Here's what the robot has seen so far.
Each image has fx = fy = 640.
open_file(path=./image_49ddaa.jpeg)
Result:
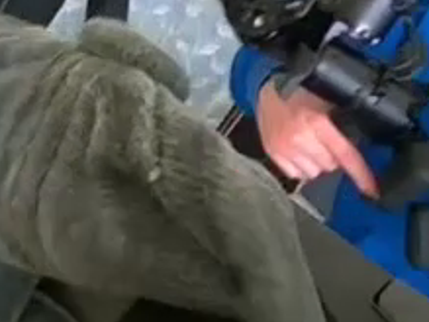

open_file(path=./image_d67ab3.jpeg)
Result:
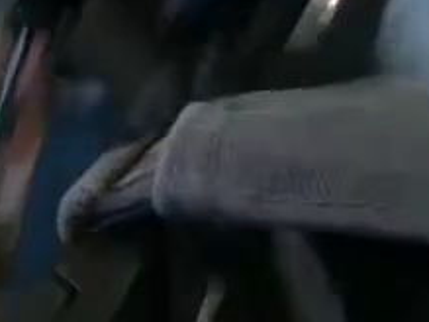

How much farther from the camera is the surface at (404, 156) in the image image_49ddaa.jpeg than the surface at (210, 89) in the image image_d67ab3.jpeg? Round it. 39 cm
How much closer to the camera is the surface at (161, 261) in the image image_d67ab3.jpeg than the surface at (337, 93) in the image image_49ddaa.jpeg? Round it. 53 cm
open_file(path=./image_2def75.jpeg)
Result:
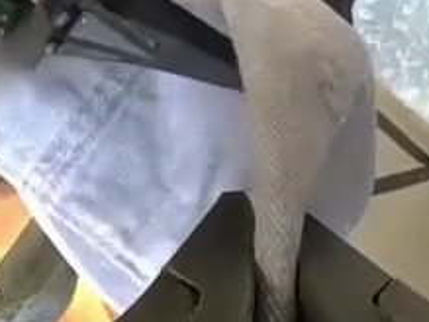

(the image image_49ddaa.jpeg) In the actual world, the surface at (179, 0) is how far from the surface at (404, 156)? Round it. 186 cm
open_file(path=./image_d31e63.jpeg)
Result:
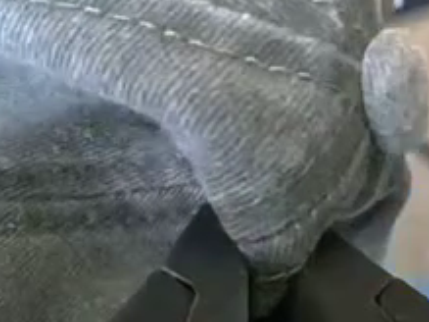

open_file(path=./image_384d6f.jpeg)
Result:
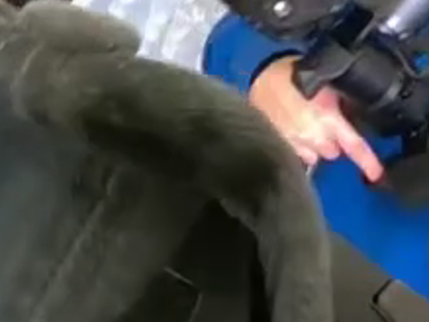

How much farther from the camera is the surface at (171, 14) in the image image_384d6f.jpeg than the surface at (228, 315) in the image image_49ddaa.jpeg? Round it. 221 cm
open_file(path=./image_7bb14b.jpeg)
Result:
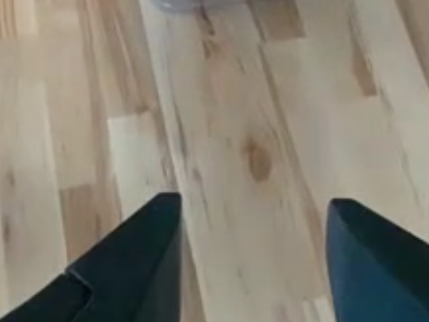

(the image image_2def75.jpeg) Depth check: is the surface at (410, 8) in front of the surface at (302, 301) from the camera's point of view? no
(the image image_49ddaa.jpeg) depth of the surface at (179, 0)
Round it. 237 cm
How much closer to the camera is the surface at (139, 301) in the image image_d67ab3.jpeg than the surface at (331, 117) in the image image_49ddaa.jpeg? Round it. 57 cm
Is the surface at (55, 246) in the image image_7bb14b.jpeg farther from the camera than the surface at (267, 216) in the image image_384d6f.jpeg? yes
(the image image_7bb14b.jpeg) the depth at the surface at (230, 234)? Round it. 47 cm
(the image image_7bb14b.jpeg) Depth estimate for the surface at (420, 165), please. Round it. 50 cm
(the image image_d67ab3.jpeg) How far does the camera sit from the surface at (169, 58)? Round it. 25 cm
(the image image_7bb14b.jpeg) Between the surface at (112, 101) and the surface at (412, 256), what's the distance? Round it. 44 cm
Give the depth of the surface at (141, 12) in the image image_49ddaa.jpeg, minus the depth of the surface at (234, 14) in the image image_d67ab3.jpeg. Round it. 218 cm
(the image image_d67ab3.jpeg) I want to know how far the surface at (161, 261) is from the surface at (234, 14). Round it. 18 cm
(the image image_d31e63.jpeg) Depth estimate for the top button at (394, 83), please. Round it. 9 cm
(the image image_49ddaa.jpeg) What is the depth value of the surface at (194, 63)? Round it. 238 cm
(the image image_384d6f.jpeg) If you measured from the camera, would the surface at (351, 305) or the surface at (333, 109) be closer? the surface at (351, 305)
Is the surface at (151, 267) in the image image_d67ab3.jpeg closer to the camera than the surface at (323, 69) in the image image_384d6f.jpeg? yes
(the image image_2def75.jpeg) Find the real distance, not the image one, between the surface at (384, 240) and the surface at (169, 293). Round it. 204 cm
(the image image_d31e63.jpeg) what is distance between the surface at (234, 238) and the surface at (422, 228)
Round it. 199 cm
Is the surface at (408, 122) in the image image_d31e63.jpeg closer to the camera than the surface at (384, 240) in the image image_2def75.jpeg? yes
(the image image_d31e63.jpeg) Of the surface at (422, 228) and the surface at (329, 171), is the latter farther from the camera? no
